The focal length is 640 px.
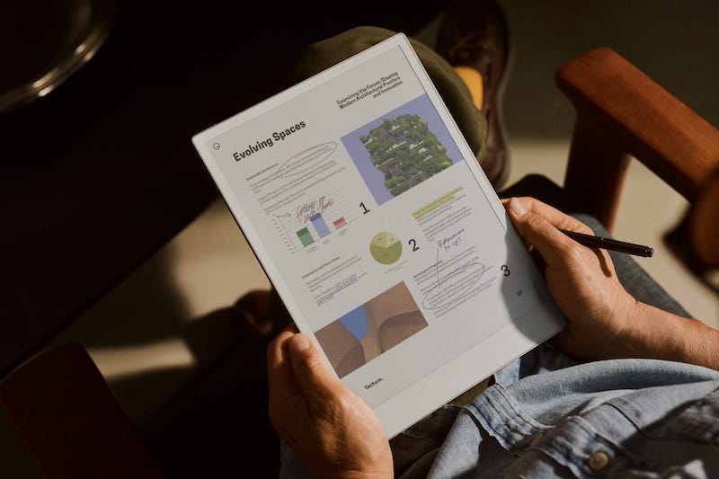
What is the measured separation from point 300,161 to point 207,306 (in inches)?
25.5

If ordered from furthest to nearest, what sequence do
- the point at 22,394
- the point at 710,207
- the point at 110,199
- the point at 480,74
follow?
1. the point at 480,74
2. the point at 110,199
3. the point at 22,394
4. the point at 710,207

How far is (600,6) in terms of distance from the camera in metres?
1.40

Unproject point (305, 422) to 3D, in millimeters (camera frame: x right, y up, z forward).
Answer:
(-54, -181, 629)

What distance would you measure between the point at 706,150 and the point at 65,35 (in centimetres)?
83

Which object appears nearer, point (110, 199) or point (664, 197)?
point (110, 199)

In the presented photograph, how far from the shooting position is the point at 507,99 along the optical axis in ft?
4.47

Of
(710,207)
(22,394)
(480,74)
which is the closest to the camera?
(710,207)

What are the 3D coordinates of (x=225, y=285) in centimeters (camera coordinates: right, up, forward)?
(-26, -9, 123)

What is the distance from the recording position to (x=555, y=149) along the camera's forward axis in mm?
1325

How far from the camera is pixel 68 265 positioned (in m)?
0.87

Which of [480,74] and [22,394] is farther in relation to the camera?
[480,74]

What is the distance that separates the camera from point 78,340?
3.87 ft

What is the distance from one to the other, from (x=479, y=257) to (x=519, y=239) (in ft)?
0.17

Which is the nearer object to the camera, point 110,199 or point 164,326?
point 110,199

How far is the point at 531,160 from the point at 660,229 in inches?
11.2

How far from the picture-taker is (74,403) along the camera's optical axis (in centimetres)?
63

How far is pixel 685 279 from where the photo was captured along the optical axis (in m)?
1.22

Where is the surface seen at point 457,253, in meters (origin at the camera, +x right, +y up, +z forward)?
(0.10, -0.02, 0.67)

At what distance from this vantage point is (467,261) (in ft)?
2.19

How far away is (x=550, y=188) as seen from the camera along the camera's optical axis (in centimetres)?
87

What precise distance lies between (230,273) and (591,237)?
2.45ft

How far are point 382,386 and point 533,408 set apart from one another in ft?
0.53
